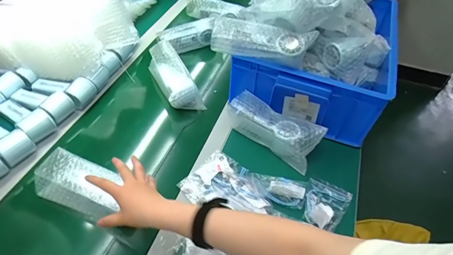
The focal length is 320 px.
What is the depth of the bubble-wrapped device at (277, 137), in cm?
70.9
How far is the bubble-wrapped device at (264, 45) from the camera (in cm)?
64.6
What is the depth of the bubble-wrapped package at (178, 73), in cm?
81.2
